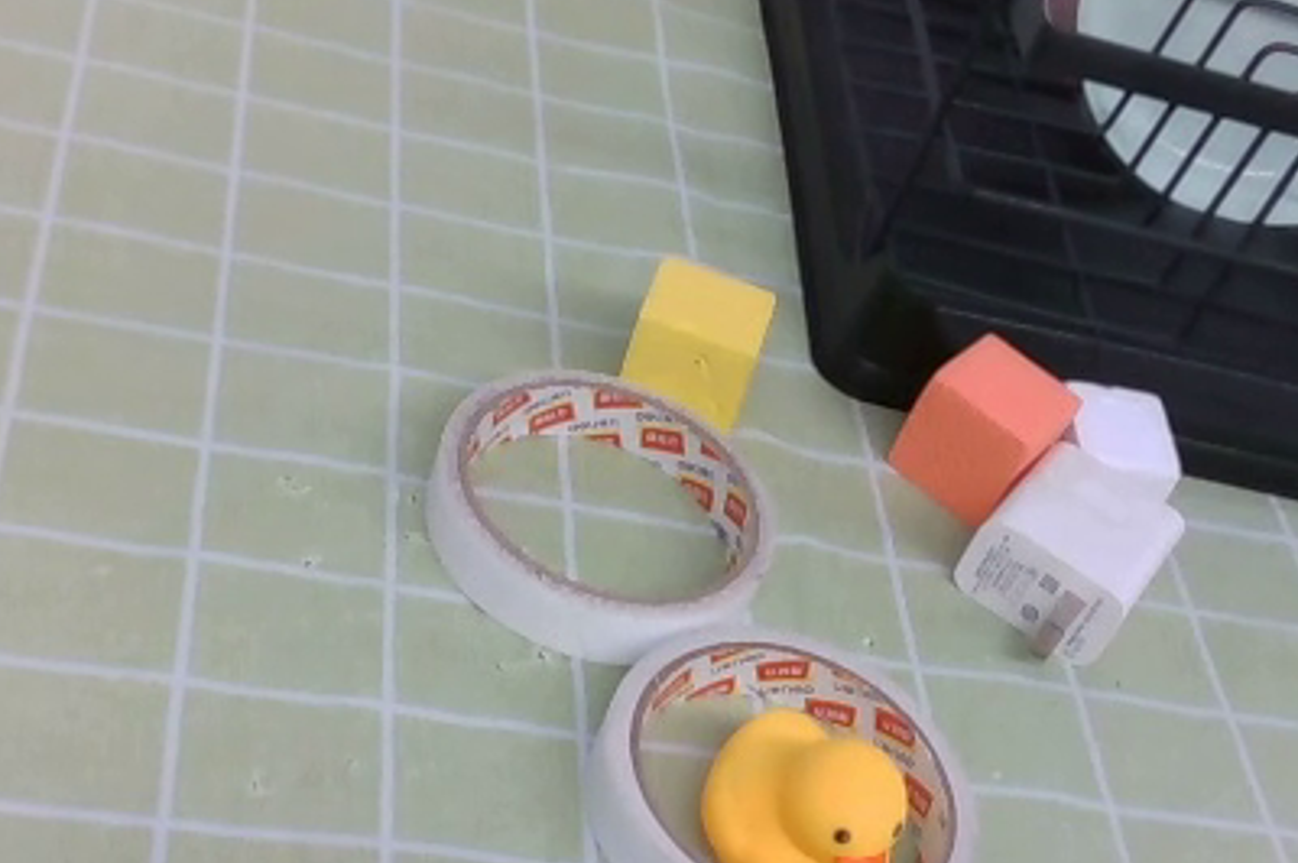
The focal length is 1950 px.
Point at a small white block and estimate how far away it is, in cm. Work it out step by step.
Location: (1069, 553)
Endpoints: (999, 506), (1135, 601)
Size in the image = √((1135 − 999)² + (601 − 506)²) = 166 px
Actual size ≈ 4.5 cm
Distance from the camera = focal length × actual size / size in the image = 1950 × 4.5 / 166 = 52.9 cm
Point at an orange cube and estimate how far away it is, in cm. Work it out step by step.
Location: (988, 416)
Endpoints: (922, 489), (1034, 366)
Size in the image = √((1034 − 922)² + (489 − 366)²) = 166 px
Actual size ≈ 4.8 cm
Distance from the camera = focal length × actual size / size in the image = 1950 × 4.8 / 166 = 56.4 cm
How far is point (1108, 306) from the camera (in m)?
0.646
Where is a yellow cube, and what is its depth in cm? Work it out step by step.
Location: (692, 352)
Endpoints: (675, 401), (723, 273)
Size in the image = √((723 − 675)² + (401 − 273)²) = 137 px
Actual size ≈ 4.0 cm
Distance from the camera = focal length × actual size / size in the image = 1950 × 4.0 / 137 = 56.9 cm
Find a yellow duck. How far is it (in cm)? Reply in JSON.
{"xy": [803, 806], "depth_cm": 44.5}
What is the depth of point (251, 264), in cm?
56.1
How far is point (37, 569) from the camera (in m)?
0.460
